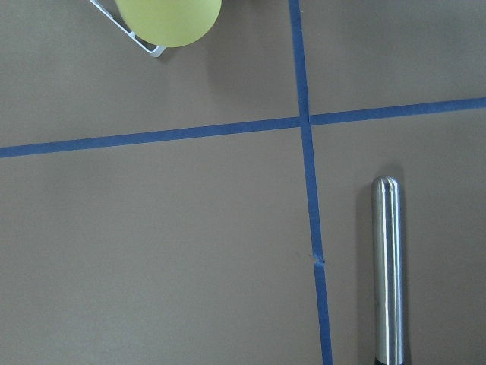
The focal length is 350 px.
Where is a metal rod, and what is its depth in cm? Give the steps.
Position in the image: (389, 308)
Opposite edges: (374, 271), (401, 270)
Apparent span = √((401 - 374)² + (271 - 270)²) = 27 px
True span ≈ 2.5 cm
Depth = focal length · true span / apparent span = 350 · 2.5 / 27 = 32.4 cm
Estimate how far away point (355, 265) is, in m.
0.343
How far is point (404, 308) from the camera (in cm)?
34.4
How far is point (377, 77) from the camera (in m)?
0.331
